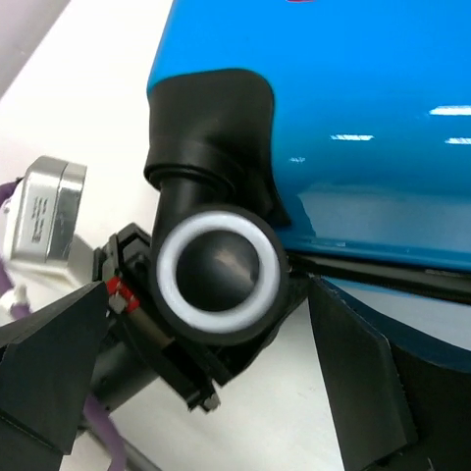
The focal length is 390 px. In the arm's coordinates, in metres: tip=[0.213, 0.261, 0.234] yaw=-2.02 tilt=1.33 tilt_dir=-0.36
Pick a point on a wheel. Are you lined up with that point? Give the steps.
Wheel: pixel (220, 270)
Going straight down, the gripper lands at: (300, 359)
Gap right in the image ≈ 0.004 m
Gap up in the image ≈ 0.008 m
Image right, in the arm's axes = (cos(yaw), sin(yaw)) = (cos(-2.02), sin(-2.02)) = (-0.434, -0.901)
Image up, in the arm's axes = (-sin(yaw), cos(yaw)) = (0.901, -0.434)
Move = gap right * image right + gap up * image up = 0.004 * (-0.434, -0.901) + 0.008 * (0.901, -0.434) = (0.005, -0.007) m
New position = tip + move = (0.213, 0.261) + (0.005, -0.007) = (0.218, 0.254) m
Length of the move = sqrt(0.005^2 + (-0.007)^2) = 0.009 m
Lined up (within 0.02 m)? 0.009 < 0.02, so yes
